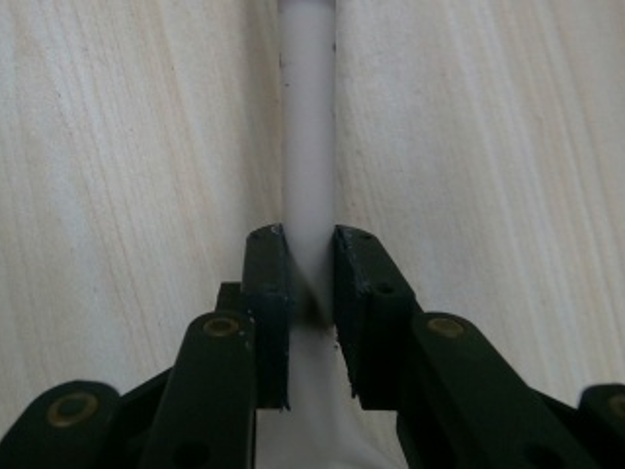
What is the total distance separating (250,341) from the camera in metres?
0.07

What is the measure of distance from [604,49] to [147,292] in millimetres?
163

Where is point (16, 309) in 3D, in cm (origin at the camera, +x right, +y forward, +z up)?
(-8.4, 11.3, -2.2)

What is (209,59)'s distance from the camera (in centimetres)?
12.2

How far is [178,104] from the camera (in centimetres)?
12.1

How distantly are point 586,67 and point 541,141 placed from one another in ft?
0.09

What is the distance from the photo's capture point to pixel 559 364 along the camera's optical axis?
14.5 cm

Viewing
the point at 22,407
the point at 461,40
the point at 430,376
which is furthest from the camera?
the point at 461,40

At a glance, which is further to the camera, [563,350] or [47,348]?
[563,350]

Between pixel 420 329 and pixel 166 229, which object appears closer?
pixel 420 329

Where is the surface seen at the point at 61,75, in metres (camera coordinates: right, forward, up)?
(-0.072, 0.114, 0.046)

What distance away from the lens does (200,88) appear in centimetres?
12.2

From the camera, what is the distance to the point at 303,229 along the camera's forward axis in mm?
97

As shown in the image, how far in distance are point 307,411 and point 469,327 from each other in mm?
48

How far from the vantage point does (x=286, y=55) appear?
0.09 meters

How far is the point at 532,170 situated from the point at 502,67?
0.111 feet

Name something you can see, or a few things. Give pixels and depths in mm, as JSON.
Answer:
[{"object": "handle", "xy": [307, 126], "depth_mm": 94}]

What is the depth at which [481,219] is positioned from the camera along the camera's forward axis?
0.14 meters
